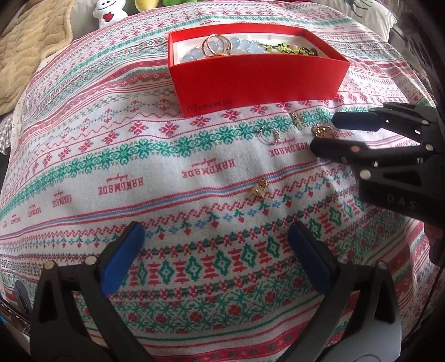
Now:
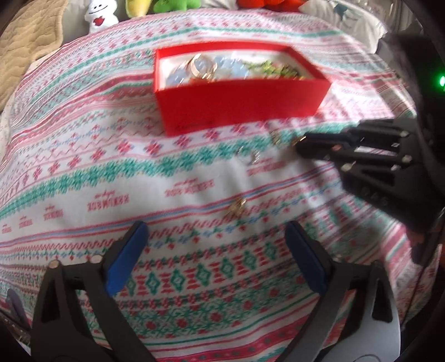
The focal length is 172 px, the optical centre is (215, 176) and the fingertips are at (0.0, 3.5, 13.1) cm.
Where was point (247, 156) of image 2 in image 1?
[269, 136]
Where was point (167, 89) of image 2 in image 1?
[183, 64]
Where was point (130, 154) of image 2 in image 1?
[144, 135]
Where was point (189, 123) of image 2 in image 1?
[206, 103]
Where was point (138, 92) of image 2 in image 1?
[152, 77]
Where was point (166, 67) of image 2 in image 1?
[180, 49]
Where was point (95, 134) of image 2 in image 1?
[108, 117]
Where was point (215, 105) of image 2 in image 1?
[232, 83]
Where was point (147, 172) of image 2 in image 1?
[162, 152]
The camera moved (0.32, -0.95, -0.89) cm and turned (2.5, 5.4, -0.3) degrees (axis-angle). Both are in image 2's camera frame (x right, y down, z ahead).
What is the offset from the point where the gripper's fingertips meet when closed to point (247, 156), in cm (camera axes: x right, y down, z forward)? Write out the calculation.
In image 1: (269, 136)
Lens distortion: too large to triangulate
Estimated depth ≈ 15.2 cm
Right of the camera = (x − centre x) × depth ÷ focal length = (247 − 215) × 15.2 ÷ 172 = 2.8 cm
Down from the camera = (y − centre y) × depth ÷ focal length = (156 − 176) × 15.2 ÷ 172 = -1.8 cm
Offset = (right, down, depth) − fingertips = (2.8, -1.8, 15.2) − (0.0, 3.5, 13.1) = (2.8, -5.3, 2.1) cm
Between the fingers? no
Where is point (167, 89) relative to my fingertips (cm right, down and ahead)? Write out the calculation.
In image 1: (183, 64)
Lens distortion: too large to triangulate
Estimated depth ≈ 11.3 cm
Right of the camera ≈ -3.6 cm
Down from the camera ≈ -6.4 cm
Offset = (right, down, depth) − fingertips = (-3.6, -6.4, 11.3) − (0.0, 3.5, 13.1) = (-3.6, -9.9, -1.8) cm
Between the fingers? no
